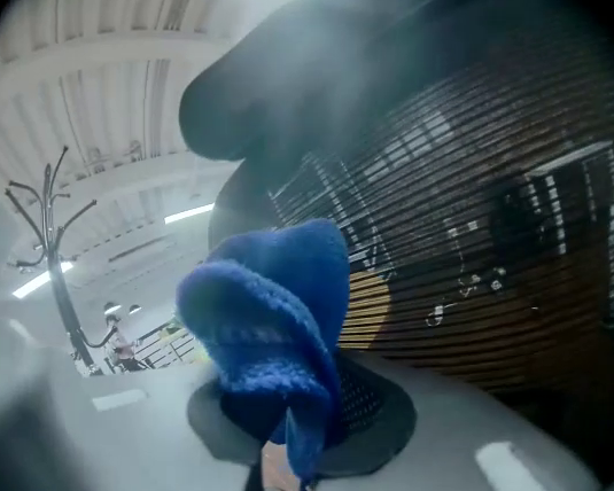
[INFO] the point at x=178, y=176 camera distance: 2025 mm.
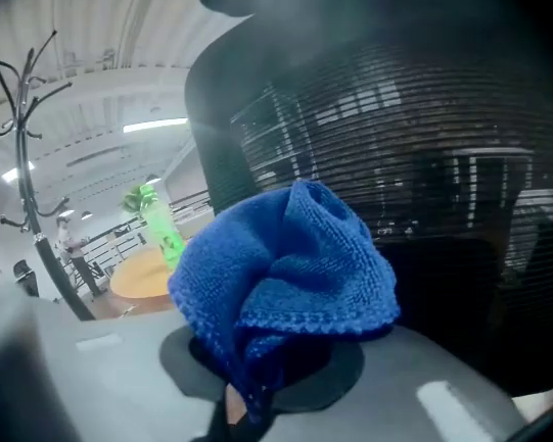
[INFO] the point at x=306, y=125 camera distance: 2153 mm.
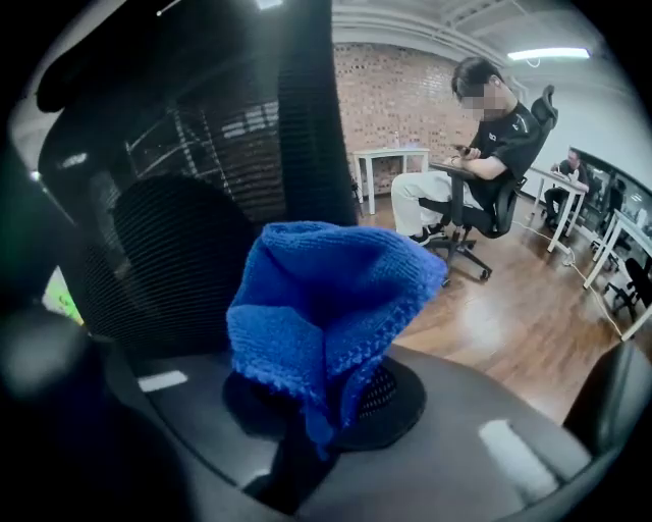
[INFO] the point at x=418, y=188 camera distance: 703 mm.
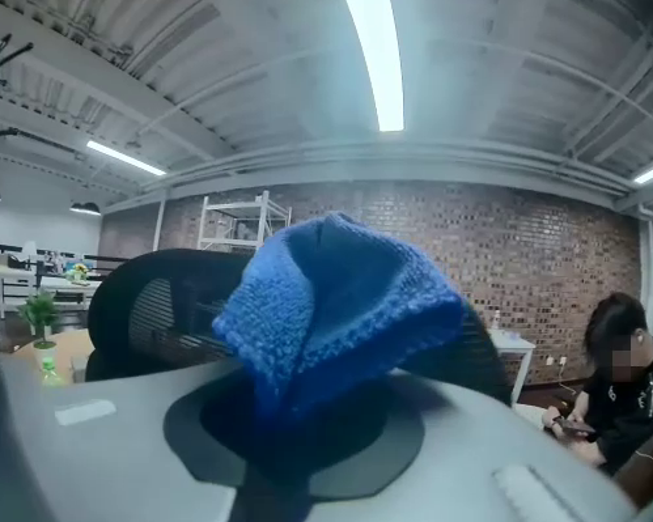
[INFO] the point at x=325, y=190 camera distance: 2494 mm.
